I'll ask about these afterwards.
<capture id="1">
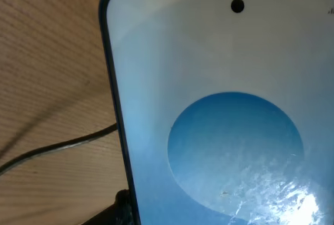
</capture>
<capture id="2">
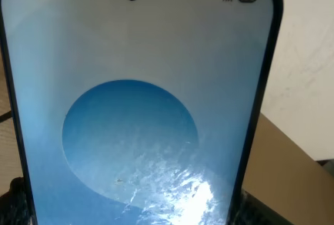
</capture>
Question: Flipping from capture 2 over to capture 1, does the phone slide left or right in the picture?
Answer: right

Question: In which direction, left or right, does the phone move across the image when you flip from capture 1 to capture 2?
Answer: left

